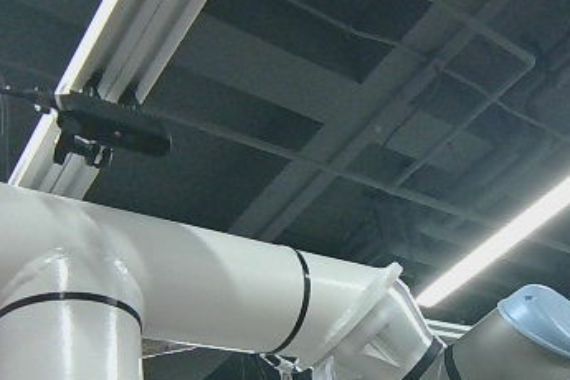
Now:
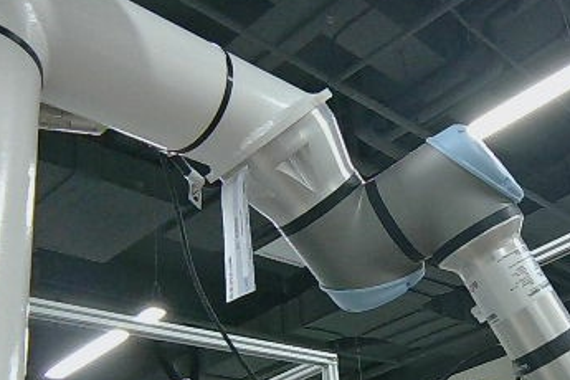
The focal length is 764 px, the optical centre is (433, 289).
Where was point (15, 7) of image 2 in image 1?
[111, 271]
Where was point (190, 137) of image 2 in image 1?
[278, 341]
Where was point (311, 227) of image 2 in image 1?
out of view
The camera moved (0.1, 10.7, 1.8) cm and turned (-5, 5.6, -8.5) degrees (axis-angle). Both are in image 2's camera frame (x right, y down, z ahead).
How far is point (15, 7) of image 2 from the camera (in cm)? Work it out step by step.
Same point in image 1: (111, 271)
Lens distortion: small
With the camera's turn undone = (111, 271) rotated by (5, -5.6, 8.5) degrees = (28, 146)
Disparity in y = 146 - 7 = 139 px
Pixels from centre = 146 - 289 = -143 px
Depth = (focal length × move down - pixels from centre × move ahead) / disparity = (764 × 10.7 - (-143) × 1.8) / 139 = (8174.8 - (-257.4)) / 139 = 8432.2 / 139 = 60.7 cm
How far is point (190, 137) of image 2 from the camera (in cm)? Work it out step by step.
Same point in image 1: (278, 341)
Lens distortion: small
With the camera's turn undone = (278, 341) rotated by (5, -5.6, 8.5) degrees = (198, 245)
Disparity in y = 245 - 137 = 108 px
Pixels from centre = 245 - 289 = -44 px
Depth = (focal length × move down - pixels from centre × move ahead) / disparity = (764 × 10.7 - (-44) × 1.8) / 108 = (8174.8 - (-79.2)) / 108 = 8254 / 108 = 76.4 cm
